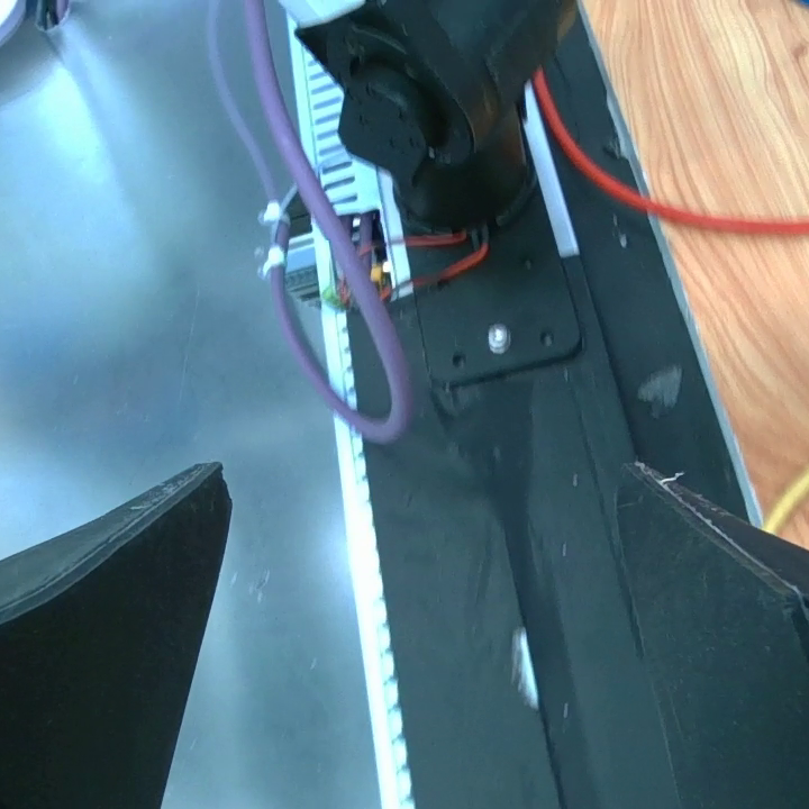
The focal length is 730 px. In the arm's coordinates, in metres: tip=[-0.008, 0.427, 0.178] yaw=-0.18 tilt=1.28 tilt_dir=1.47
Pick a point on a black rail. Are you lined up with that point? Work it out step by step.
Black rail: at (506, 556)
Going straight down, the gripper lands at: (520, 589)
Error right in the picture ≈ -0.006 m
Error up in the picture ≈ 0.014 m
Picture right, in the arm's axes = (cos(yaw), sin(yaw)) = (cos(-0.18), sin(-0.18)) = (0.984, -0.179)
Picture up, in the arm's axes = (-sin(yaw), cos(yaw)) = (0.179, 0.984)
Move = error right × picture right + error up × picture up = -0.006 × (0.984, -0.179) + 0.014 × (0.179, 0.984) = (-0.003, 0.015) m
New position = tip + move = (-0.008, 0.427) + (-0.003, 0.015) = (-0.011, 0.442) m
Distance to move = √((-0.003)² + 0.015²) = 0.015 m
Lined up (within 0.02 m)? 0.015 < 0.02, so yes
